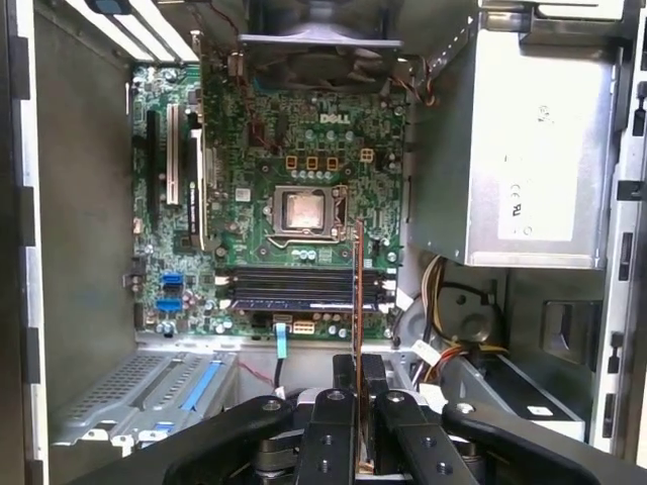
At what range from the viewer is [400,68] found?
12.58 inches

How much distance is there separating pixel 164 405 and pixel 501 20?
319 millimetres

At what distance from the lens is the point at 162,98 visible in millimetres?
354

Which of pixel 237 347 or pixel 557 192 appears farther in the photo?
pixel 237 347

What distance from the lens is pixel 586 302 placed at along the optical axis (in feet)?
0.759

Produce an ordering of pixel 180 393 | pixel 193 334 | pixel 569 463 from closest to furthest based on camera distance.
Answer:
1. pixel 569 463
2. pixel 180 393
3. pixel 193 334

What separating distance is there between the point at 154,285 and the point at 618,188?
1.183ft

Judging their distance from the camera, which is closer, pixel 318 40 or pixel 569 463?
pixel 569 463

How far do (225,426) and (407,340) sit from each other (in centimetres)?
31.4

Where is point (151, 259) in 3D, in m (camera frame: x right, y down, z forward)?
(-0.160, 0.011, 0.369)

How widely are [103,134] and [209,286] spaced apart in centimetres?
15.5

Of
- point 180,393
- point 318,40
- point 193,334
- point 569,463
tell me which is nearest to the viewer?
point 569,463

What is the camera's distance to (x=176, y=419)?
26.0 centimetres

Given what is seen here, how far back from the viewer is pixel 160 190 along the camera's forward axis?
357 mm

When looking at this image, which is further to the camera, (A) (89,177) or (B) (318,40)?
(A) (89,177)

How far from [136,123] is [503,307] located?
0.383m

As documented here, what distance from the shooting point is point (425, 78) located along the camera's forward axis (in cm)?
30.0

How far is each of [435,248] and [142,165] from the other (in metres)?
0.266

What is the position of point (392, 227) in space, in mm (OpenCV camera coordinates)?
(63, -17, 368)

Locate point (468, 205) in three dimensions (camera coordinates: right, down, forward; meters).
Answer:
(0.081, -0.023, 0.225)

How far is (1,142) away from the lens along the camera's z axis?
0.670 ft

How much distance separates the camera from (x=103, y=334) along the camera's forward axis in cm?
32.4

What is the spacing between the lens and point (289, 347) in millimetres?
393
